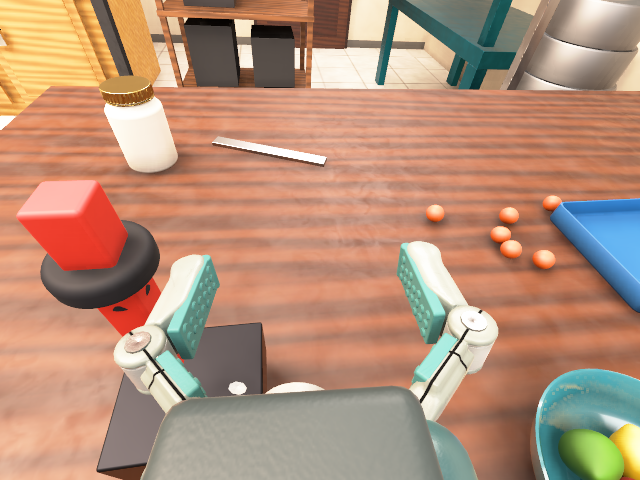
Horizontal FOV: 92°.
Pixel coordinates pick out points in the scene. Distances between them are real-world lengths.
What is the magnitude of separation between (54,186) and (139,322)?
0.067m

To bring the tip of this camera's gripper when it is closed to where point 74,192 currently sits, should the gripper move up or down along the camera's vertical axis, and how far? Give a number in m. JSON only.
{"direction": "up", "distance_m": 0.024}

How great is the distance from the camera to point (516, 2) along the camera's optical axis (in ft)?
7.861

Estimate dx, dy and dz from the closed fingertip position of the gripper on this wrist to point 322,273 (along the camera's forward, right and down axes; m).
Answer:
(0.280, 0.008, 0.035)

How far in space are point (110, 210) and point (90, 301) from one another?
0.032 meters

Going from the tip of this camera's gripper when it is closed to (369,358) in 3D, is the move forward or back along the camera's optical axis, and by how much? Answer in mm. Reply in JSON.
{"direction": "forward", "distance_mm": 207}

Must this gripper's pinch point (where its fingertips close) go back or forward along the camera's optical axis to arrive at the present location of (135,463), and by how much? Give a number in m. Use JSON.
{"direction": "forward", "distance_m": 0.070}

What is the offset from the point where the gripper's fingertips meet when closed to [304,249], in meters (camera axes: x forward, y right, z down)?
(0.306, -0.016, 0.004)

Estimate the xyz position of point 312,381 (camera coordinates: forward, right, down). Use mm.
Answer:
(308, -7, 141)

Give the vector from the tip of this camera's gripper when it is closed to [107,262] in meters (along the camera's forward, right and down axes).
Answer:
(-0.011, -0.069, -0.001)

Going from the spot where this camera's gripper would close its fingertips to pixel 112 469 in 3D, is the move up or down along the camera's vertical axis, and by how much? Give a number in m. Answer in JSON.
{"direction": "down", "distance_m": 0.130}

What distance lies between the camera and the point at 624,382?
278 mm

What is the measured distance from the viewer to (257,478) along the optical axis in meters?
0.031

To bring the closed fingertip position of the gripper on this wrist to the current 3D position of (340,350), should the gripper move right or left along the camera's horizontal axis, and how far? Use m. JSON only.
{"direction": "right", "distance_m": 0.027}

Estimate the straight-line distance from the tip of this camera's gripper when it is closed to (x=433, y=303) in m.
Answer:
0.049

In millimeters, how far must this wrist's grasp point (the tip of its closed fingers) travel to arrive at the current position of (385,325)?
263

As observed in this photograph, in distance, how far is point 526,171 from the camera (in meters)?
0.595

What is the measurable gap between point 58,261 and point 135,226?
0.091 feet

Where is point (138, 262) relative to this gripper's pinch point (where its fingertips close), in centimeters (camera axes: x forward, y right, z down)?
(-0.6, -6.2, 0.0)

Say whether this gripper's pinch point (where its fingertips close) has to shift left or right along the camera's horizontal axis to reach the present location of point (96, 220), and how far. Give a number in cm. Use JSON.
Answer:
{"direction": "left", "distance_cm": 6.8}
